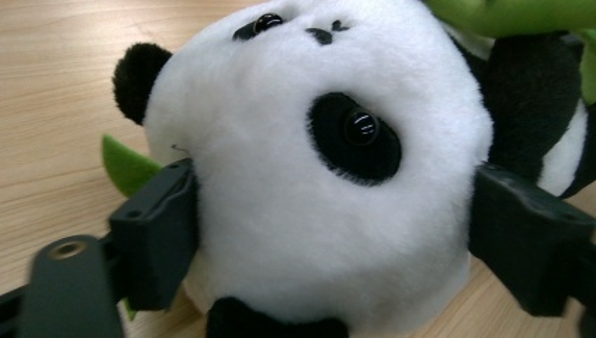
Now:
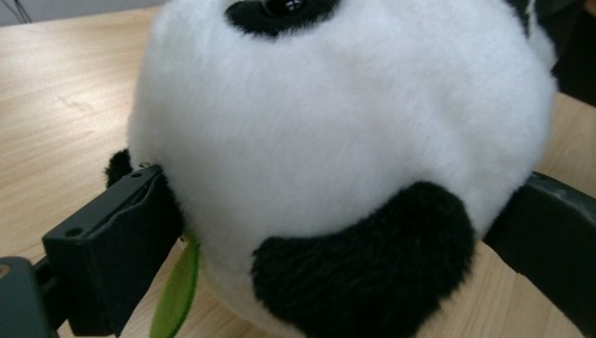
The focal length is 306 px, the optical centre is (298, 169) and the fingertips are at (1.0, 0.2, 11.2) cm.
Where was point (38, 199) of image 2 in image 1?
[90, 125]
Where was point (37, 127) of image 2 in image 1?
[109, 48]
